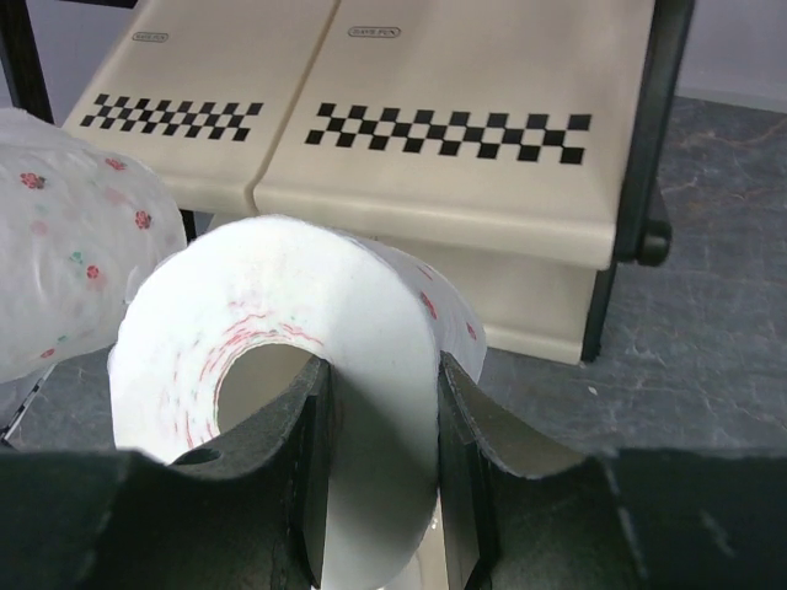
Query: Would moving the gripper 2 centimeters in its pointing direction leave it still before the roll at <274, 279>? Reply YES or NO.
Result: NO
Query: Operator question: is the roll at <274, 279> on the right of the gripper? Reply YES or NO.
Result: NO
